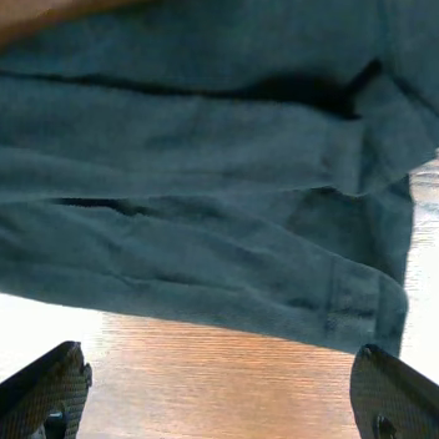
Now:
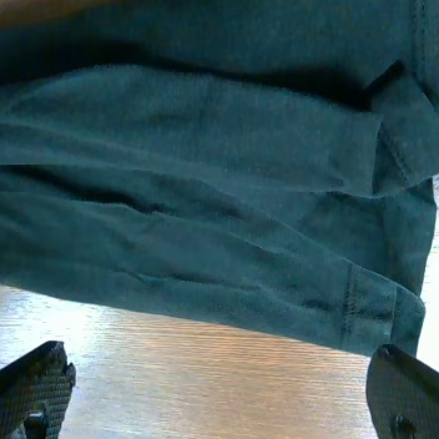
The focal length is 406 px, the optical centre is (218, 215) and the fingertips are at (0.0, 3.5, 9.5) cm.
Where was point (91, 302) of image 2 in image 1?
[79, 306]
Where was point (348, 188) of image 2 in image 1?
[335, 183]
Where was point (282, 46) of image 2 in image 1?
[258, 53]
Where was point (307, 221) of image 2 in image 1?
[293, 218]
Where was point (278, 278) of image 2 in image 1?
[262, 278]
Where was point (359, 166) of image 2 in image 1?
[345, 168]
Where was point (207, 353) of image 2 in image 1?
[195, 354]
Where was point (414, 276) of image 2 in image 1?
[397, 271]
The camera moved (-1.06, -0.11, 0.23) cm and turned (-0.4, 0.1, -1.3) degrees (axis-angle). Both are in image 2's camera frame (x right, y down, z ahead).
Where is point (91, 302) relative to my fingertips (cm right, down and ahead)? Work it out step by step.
Same point in image 1: (79, 306)
Lens distortion: small
Corrected for the turn = (79, 306) rotated by (0.4, -0.1, 1.3) degrees = (76, 300)
Disparity in x = 76 - 91 = -15 px
Pixels from centre = 76 - 218 = -142 px
Depth = (focal length × move right - pixels from centre × move ahead) / disparity = (406 × (-1.06) - (-142) × 0.23) / (-15) = (-430.36 - (-32.66)) / (-15) = -397.7 / (-15) = 26.5 cm
Right of the camera = (x - centre x) × depth / focal length = (91 - 218) × 26.5 / 406 = -8.3 cm
Down from the camera = (y - centre y) × depth / focal length = (302 - 215) × 26.5 / 406 = 5.7 cm
From the fingertips = (right, down, depth) - fingertips = (-8.3, 5.7, 26.5) - (0.0, 3.5, 9.5) = (-8.3, 2.2, 17.0) cm
Would the fingertips close on that exact spot? no
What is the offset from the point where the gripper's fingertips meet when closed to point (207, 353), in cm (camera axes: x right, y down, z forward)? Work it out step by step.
Same point in image 1: (195, 354)
Lens distortion: small
Corrected for the turn = (195, 354) rotated by (0.4, -0.1, 1.3) degrees = (191, 350)
Disparity in x = 191 - 207 = -16 px
Pixels from centre = 191 - 218 = -27 px
Depth = (focal length × move right - pixels from centre × move ahead) / disparity = (406 × (-1.06) - (-27) × 0.23) / (-16) = (-430.36 - (-6.21)) / (-16) = -424.15 / (-16) = 26.5 cm
Right of the camera = (x - centre x) × depth / focal length = (207 - 218) × 26.5 / 406 = -0.7 cm
Down from the camera = (y - centre y) × depth / focal length = (353 - 215) × 26.5 / 406 = 9.0 cm
From the fingertips = (right, down, depth) - fingertips = (-0.7, 9.0, 26.5) - (0.0, 3.5, 9.5) = (-0.7, 5.5, 17.0) cm
Would the fingertips close on that exact spot? no
